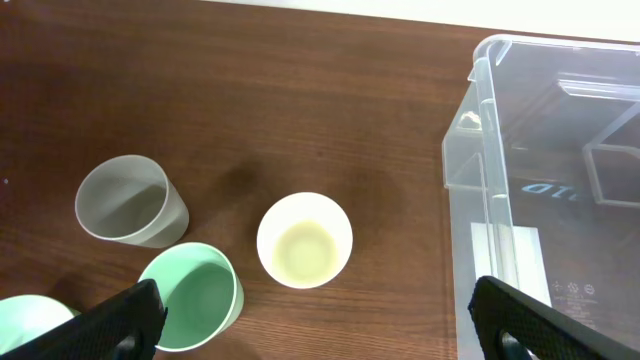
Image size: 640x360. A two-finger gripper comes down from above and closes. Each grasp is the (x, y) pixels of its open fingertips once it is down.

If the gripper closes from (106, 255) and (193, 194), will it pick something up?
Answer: Yes

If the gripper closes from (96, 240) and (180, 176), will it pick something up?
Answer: Yes

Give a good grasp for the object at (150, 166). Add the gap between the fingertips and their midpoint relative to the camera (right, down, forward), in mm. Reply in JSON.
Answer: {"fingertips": [[104, 248], [172, 169]], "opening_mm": 90, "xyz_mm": [-168, 24, 299]}

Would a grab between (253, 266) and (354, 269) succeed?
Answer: Yes

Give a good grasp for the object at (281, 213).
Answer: [[257, 258], [354, 240]]

